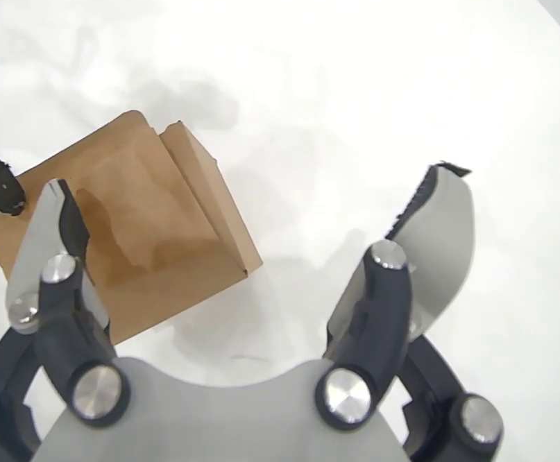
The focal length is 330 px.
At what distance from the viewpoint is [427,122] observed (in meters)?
0.23

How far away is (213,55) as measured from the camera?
0.784ft

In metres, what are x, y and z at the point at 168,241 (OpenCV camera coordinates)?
(-0.050, 0.005, 0.142)

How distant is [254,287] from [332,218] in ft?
0.23

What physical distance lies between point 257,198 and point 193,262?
9.7cm

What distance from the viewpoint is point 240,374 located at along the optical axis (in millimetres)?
231

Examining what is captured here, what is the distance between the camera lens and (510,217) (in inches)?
8.92

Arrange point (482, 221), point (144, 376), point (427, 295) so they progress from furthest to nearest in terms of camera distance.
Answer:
1. point (482, 221)
2. point (427, 295)
3. point (144, 376)

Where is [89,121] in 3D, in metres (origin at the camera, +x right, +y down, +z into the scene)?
(-0.156, -0.086, 0.242)

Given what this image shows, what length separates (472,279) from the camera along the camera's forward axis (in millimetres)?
227

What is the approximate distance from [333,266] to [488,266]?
0.311ft

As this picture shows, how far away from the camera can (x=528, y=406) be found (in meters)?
0.22

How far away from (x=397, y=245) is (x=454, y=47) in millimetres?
217

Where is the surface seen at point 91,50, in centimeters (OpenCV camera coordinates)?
(-16.3, -15.1, 24.3)

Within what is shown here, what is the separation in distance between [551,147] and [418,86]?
92 millimetres

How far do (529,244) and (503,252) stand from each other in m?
0.02

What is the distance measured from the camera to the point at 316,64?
0.772 feet

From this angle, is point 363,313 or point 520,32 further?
point 520,32

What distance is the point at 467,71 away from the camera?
23.0cm

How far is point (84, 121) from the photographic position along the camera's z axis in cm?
24.2

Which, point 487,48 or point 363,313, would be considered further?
point 487,48

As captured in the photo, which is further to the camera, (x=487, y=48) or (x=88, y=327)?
(x=487, y=48)

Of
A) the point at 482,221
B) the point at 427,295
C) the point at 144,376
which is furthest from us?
the point at 482,221
